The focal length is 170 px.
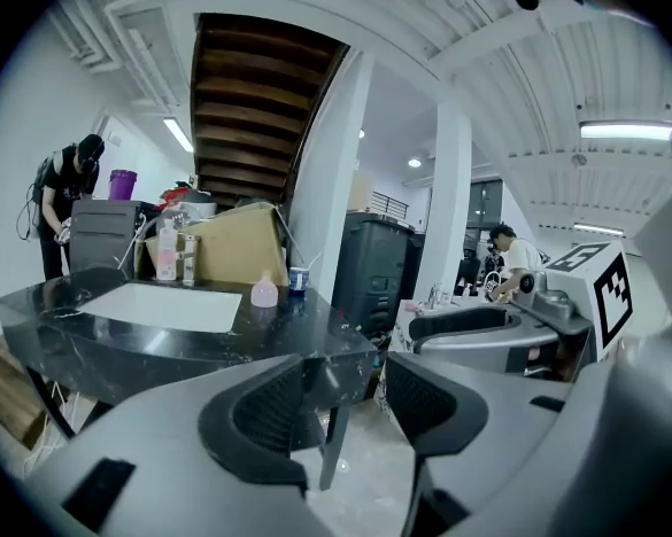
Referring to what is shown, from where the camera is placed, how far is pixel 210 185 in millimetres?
2155

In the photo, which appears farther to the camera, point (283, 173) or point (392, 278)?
point (283, 173)

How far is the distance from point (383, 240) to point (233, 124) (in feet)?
6.83

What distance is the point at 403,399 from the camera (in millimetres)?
72

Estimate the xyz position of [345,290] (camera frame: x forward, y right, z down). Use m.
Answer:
(1.216, 0.064, 0.159)

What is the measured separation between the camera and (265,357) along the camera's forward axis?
26.6 cm

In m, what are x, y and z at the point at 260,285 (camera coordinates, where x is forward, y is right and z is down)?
(0.474, -0.216, 0.048)

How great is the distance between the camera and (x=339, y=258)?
4.132ft

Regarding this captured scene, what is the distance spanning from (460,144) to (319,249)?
4.644 ft

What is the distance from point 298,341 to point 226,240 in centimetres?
49.9

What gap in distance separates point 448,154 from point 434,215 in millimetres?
553

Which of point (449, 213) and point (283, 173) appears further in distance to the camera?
point (283, 173)

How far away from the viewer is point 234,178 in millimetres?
2079

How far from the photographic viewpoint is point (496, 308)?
0.13 metres

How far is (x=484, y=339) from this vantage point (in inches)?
3.24

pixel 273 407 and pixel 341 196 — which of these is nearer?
pixel 273 407

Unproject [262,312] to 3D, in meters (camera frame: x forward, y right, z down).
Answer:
(0.439, -0.196, 0.118)

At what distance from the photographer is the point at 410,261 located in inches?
60.70

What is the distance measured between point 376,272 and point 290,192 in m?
1.90

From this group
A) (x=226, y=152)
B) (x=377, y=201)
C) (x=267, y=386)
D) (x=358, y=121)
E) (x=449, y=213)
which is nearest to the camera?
(x=267, y=386)

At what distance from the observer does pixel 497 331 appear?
85 mm

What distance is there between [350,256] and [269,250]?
2.175 feet

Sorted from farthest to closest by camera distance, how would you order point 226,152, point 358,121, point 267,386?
point 226,152 > point 358,121 > point 267,386
